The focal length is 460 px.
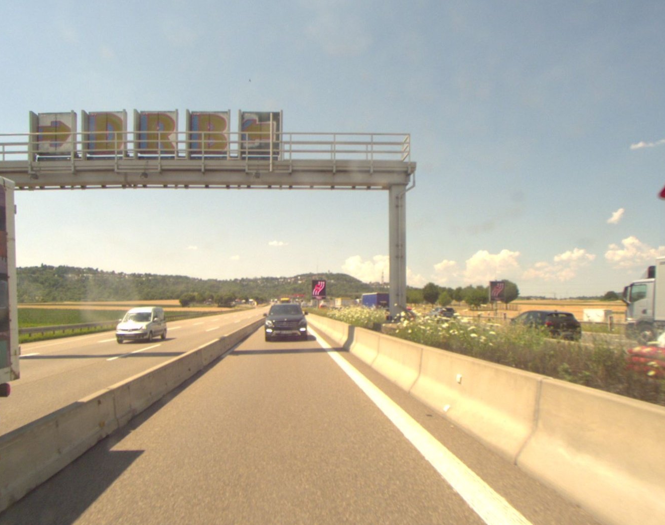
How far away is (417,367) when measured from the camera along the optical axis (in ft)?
25.9

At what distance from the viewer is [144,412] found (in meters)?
6.53

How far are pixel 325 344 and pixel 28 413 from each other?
43.1 feet

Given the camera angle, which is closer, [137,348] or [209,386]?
[209,386]

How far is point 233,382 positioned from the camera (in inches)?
391

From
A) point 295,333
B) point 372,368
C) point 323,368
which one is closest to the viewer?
point 372,368

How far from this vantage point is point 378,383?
9667 mm

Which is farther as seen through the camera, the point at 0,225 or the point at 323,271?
the point at 323,271

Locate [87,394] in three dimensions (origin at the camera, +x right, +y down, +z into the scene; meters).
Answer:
(-5.01, 2.66, 8.59)

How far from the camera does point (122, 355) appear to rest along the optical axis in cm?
1580

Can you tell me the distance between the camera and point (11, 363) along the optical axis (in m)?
4.62

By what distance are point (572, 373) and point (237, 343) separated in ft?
49.1

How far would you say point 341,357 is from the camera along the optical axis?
1444 centimetres

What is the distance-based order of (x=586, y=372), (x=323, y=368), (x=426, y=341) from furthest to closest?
(x=323, y=368), (x=426, y=341), (x=586, y=372)

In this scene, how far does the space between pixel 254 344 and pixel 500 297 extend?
45.1 meters

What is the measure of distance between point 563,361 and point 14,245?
26.4 ft

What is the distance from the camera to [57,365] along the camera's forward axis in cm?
1308

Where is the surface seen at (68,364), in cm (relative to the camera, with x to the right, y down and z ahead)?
(-846, 323, 1344)

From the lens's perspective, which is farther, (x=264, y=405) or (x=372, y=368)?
(x=372, y=368)

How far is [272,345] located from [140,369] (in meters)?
7.27

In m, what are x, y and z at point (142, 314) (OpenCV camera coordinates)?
(-9.69, 2.61, 21.97)

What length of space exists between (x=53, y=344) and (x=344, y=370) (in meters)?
17.7

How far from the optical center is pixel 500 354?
336 inches
